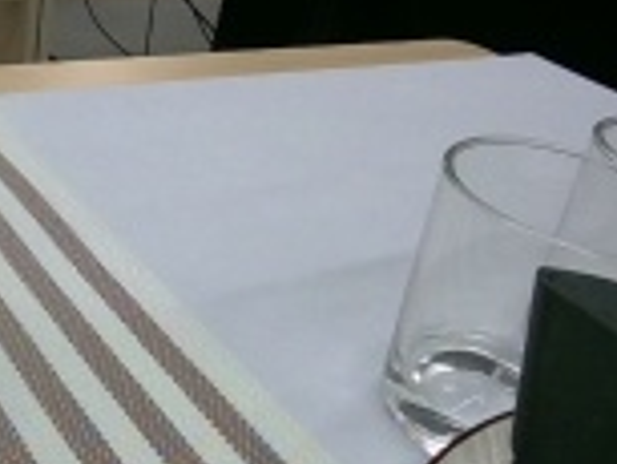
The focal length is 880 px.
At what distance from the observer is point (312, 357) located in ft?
1.030

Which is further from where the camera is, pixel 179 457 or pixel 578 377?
pixel 179 457

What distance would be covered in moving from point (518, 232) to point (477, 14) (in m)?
1.410

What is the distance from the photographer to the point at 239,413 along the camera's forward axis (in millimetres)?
277

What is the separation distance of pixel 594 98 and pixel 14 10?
4.812 ft

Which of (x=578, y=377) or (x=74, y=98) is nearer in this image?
(x=578, y=377)

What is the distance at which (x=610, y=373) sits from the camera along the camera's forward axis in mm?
92

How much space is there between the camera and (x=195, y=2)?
6.470 feet

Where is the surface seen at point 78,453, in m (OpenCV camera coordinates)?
(-0.066, 0.064, 0.243)

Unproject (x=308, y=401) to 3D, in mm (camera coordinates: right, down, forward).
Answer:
(-1, 55, 291)

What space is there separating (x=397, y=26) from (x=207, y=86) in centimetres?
124.9

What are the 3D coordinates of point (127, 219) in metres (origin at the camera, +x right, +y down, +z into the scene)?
(-0.077, -0.005, 0.365)

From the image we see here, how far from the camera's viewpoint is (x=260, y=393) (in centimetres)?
28.9

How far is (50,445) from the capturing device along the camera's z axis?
0.797ft

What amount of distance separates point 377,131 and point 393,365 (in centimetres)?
24.6

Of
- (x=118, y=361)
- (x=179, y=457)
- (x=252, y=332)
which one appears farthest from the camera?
(x=252, y=332)

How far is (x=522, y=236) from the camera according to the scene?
242mm

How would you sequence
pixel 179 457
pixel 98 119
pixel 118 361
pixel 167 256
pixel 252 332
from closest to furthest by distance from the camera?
pixel 179 457, pixel 118 361, pixel 252 332, pixel 167 256, pixel 98 119

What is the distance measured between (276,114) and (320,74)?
0.308ft

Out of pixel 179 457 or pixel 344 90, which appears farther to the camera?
pixel 344 90

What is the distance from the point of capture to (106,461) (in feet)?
0.797

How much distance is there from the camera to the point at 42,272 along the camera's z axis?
1.036 feet

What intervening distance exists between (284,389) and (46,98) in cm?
24.4
